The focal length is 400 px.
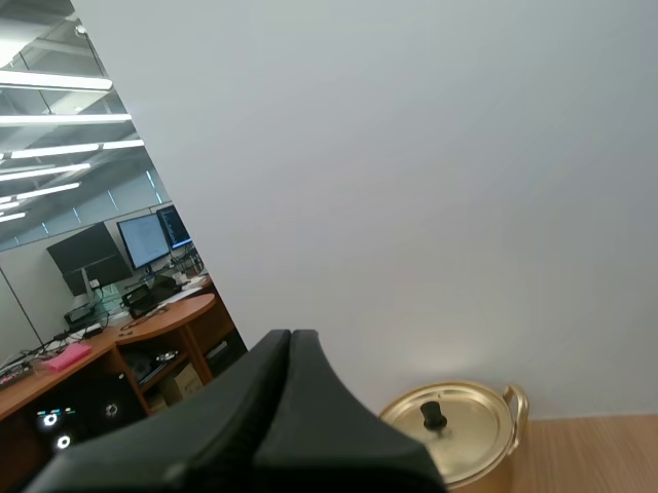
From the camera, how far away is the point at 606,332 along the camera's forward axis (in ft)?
1.513

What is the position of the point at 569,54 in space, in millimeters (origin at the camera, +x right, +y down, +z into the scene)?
(225, -185, 383)

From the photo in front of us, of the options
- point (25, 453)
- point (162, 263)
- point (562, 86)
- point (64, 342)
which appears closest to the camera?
point (562, 86)

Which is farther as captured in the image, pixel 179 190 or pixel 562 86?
pixel 179 190

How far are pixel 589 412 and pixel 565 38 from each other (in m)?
0.436

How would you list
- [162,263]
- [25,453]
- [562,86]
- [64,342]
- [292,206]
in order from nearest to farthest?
1. [562,86]
2. [292,206]
3. [25,453]
4. [64,342]
5. [162,263]

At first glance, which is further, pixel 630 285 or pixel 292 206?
pixel 292 206

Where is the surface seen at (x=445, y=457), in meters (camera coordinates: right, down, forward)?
(0.113, 0.220, 0.411)

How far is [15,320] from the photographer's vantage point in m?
2.492

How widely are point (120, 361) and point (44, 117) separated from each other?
305.2 centimetres

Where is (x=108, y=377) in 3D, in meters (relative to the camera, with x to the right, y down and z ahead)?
(-1.218, 0.707, 2.120)

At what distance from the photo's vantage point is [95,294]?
276.8cm

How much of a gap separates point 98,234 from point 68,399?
1.060m

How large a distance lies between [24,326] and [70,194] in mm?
1684

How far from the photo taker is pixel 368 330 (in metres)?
0.579

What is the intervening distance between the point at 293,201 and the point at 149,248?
10.884ft

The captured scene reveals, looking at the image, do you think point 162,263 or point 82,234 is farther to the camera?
point 162,263

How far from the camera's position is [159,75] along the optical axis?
533mm

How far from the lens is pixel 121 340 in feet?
7.070

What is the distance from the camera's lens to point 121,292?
8.942 feet

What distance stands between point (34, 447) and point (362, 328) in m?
2.294

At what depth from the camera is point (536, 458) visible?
454mm

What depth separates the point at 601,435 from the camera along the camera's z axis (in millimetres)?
450
